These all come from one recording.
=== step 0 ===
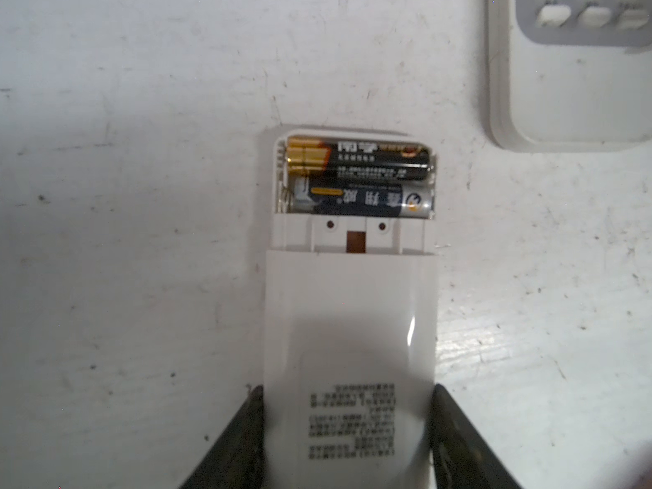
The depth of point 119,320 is 100 millimetres.
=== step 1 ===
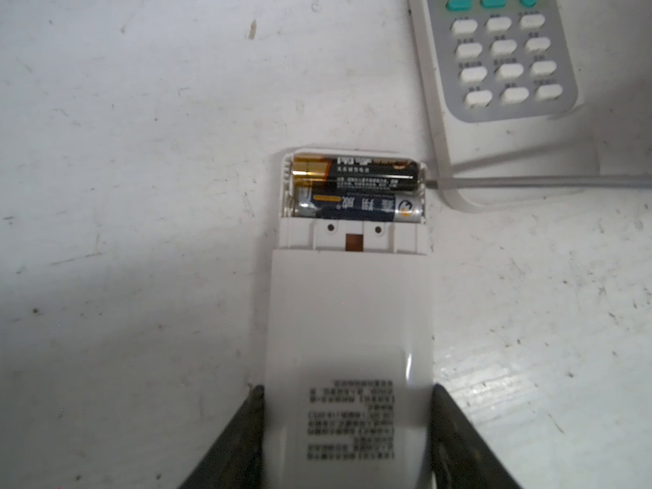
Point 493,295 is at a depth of 103 millimetres.
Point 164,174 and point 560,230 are 155 millimetres apart.
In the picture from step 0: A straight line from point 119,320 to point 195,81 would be 78 millimetres long.
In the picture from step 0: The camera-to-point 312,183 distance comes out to 86 millimetres.
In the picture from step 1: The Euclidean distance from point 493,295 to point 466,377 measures 30 millimetres.
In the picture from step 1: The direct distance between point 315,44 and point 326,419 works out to 129 millimetres.
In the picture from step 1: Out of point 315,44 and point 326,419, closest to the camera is point 326,419.
